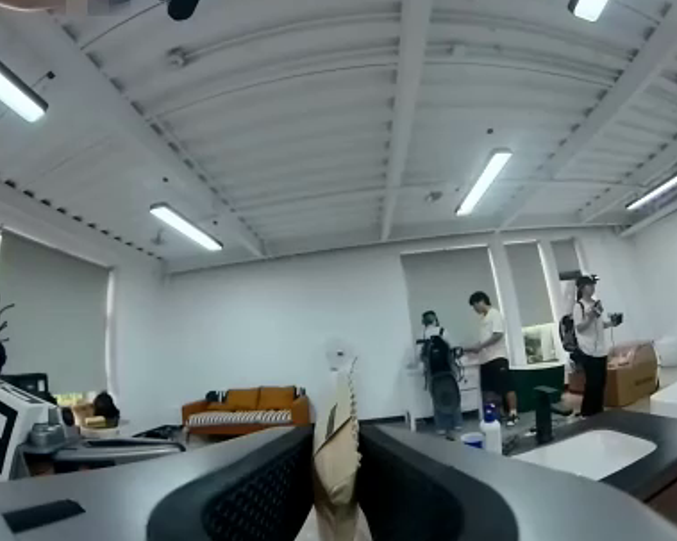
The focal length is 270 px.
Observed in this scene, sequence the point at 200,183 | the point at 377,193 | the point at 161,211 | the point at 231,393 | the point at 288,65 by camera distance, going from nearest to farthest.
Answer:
the point at 288,65
the point at 161,211
the point at 200,183
the point at 377,193
the point at 231,393

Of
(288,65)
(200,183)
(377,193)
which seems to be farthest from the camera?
(377,193)

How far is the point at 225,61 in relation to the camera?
1.401 m

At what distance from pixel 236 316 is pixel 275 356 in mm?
878

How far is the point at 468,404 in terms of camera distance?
305.3 cm

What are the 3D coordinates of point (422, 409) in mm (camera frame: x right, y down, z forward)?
(1099, 1802, 3154)

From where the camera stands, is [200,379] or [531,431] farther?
[200,379]

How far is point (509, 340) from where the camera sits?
3.607 metres

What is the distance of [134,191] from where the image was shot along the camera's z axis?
2417 millimetres

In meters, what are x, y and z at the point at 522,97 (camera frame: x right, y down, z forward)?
(1.473, -1.424, 1.746)

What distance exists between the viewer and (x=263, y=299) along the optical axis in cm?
403.1

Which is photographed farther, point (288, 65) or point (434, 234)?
point (434, 234)

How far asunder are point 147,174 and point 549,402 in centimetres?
323.3

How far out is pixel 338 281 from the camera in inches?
159.07

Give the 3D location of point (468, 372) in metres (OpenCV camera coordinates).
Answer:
(1.689, 1.296, 3.132)

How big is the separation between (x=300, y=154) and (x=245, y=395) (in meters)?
3.216

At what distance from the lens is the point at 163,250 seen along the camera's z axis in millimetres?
3883

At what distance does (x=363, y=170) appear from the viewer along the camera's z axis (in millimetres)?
2689

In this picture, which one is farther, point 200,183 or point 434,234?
point 434,234

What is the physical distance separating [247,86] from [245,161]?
2.661 ft

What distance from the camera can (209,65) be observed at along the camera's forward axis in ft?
4.580

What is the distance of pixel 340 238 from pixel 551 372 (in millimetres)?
3539

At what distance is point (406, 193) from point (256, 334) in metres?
2.891
